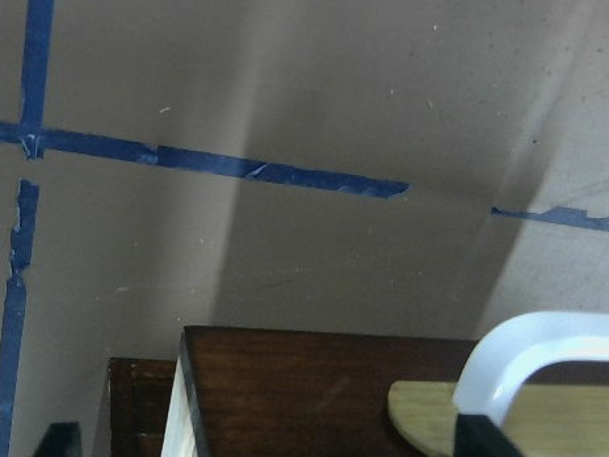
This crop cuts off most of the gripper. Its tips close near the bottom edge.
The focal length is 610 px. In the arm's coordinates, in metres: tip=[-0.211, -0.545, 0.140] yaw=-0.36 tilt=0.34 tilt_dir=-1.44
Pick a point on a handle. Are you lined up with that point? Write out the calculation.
Handle: at (533, 340)
Spot straight below the gripper: (190, 216)
Error right in the image ~ 0.086 m
Error up in the image ~ 0.009 m, ignoring height (the point only appears below the landing spot because of the viewpoint)
Image right, in the arm's axes = (cos(yaw), sin(yaw)) = (cos(-0.36), sin(-0.36)) = (0.936, -0.352)
Image up, in the arm's axes = (-sin(yaw), cos(yaw)) = (0.352, 0.936)
Move = error right * image right + error up * image up = 0.086 * (0.936, -0.352) + 0.009 * (0.352, 0.936) = (0.084, -0.022) m
New position = tip + move = (-0.211, -0.545) + (0.084, -0.022) = (-0.127, -0.567) m
Distance to move = sqrt(0.084**2 + (-0.022)**2) = 0.087 m
Lined up (within 0.02 m)? 0.087 >= 0.02, so no
